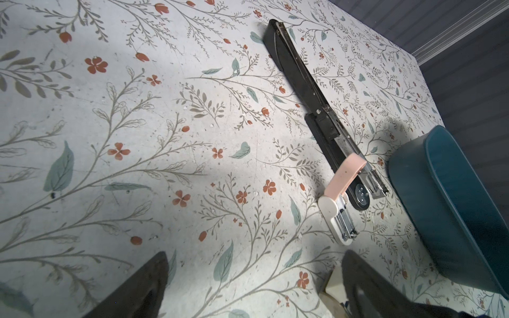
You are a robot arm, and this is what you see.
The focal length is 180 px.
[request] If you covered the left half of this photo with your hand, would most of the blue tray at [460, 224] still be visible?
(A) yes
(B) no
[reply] A
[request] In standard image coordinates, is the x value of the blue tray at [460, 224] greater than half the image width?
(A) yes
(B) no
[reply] A
